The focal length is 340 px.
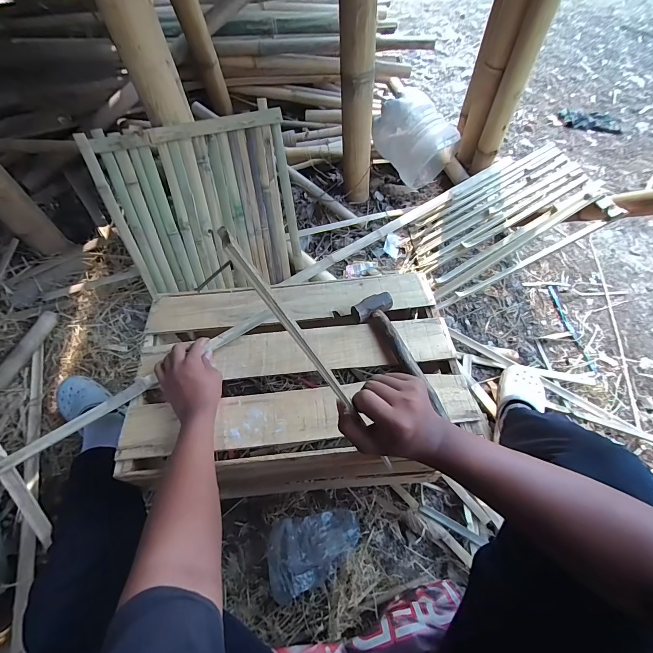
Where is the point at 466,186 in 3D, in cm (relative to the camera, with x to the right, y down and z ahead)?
(49.5, -49.5, 118.6)

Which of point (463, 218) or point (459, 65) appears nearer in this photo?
point (463, 218)

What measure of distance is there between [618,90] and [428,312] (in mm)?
2235

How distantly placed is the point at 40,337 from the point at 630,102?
2.853 meters

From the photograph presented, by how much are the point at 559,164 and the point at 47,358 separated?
1.573 m

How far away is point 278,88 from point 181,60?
0.410m

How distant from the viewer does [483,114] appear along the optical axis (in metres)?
1.147

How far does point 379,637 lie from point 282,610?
28.6cm

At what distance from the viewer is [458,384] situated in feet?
1.903

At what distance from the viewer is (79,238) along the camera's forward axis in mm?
1155

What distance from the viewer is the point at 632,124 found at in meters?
1.662

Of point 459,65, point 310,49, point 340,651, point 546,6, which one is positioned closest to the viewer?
point 340,651

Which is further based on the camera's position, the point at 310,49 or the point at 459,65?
the point at 459,65

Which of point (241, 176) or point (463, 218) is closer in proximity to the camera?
point (241, 176)

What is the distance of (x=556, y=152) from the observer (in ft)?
3.279

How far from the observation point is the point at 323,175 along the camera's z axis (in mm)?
1306

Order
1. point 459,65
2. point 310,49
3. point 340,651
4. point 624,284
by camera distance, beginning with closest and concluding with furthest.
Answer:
point 340,651
point 624,284
point 310,49
point 459,65

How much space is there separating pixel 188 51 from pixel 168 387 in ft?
4.003

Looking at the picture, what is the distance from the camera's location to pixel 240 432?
55.4cm

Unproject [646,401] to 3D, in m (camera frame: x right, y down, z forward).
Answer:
(0.876, 0.205, 0.919)

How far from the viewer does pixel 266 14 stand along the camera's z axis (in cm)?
133.7

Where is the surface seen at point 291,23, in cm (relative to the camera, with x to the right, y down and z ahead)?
(-14.2, -121.8, 134.8)

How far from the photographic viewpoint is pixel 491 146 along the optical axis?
1.187 metres
